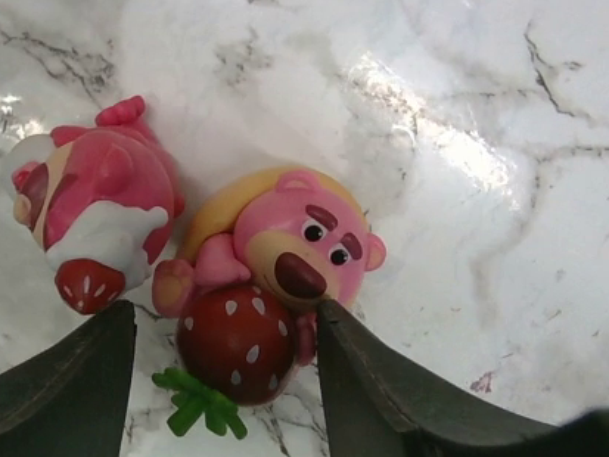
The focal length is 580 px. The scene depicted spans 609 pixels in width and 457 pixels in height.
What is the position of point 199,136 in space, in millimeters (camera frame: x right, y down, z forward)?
(-31, -27, 169)

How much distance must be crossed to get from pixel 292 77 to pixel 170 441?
126 millimetres

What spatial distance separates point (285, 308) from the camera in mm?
146

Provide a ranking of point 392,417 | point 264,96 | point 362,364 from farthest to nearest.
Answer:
point 264,96, point 362,364, point 392,417

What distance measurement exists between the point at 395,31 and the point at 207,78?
0.06 meters

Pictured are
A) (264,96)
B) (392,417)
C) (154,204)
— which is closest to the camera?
(392,417)

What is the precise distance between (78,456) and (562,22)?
168 millimetres

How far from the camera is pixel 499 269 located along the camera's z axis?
0.621 feet

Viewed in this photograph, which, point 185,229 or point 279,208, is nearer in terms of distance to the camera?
point 279,208

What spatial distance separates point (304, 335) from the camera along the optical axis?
148 mm

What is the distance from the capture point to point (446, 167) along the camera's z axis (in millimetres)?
180

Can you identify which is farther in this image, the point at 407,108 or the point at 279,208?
the point at 407,108

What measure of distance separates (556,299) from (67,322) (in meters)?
0.16

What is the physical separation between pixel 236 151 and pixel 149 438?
4.00 inches

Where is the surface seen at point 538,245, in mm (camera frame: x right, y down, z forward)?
(73, 5, 189)

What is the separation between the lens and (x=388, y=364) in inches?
3.93

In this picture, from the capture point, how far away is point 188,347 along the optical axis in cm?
14.0

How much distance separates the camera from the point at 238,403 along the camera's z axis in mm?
142

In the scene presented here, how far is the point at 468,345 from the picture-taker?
7.67 inches

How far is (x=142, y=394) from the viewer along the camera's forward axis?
187mm

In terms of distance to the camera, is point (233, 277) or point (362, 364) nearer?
point (362, 364)

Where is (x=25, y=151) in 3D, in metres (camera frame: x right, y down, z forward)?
(-0.067, -0.019, 0.134)
